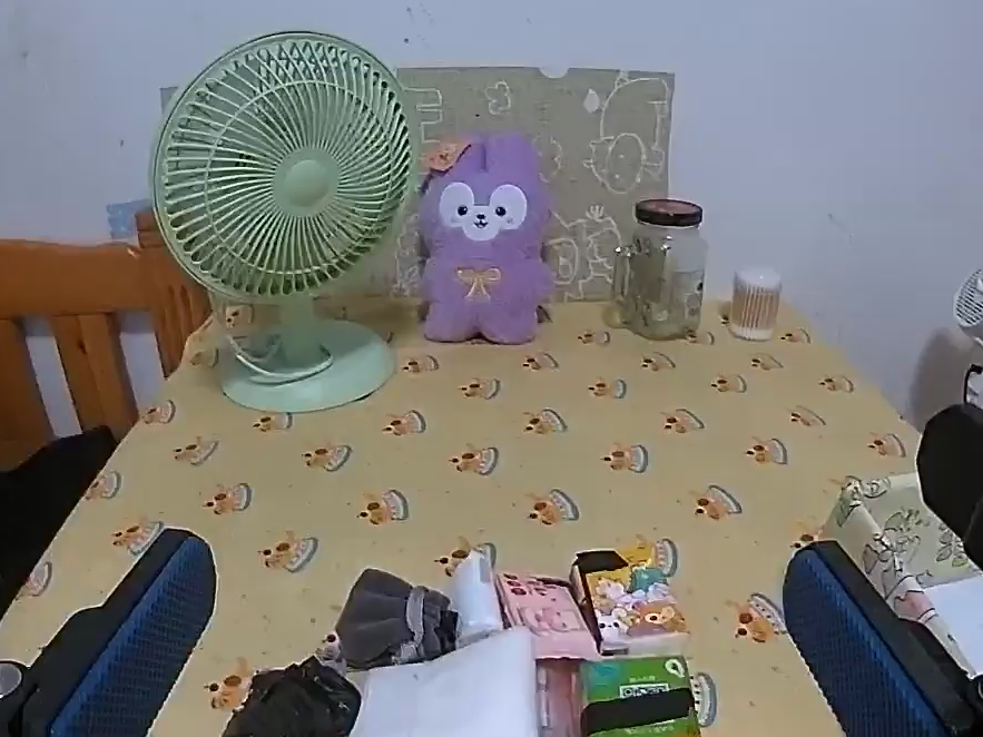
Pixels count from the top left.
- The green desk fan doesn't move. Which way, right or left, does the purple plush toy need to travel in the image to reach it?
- Left
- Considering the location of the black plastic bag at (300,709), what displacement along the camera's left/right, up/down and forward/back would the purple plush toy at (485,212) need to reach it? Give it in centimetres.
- Left 8.2 centimetres, down 30.6 centimetres and back 42.3 centimetres
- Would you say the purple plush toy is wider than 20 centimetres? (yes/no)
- No
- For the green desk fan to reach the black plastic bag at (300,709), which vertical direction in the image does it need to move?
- Down
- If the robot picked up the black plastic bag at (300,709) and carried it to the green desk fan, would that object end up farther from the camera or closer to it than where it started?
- Farther
